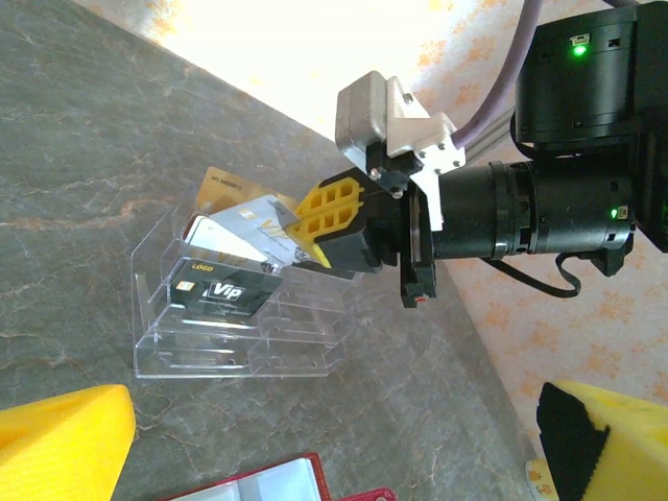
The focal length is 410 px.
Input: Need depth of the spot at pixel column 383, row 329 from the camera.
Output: 548 millimetres
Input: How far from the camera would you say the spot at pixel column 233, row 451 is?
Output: 307 millimetres
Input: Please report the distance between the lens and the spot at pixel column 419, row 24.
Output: 619 millimetres
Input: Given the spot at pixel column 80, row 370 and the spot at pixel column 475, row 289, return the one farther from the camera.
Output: the spot at pixel column 475, row 289
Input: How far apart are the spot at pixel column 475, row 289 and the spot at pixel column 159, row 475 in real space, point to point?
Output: 726 millimetres
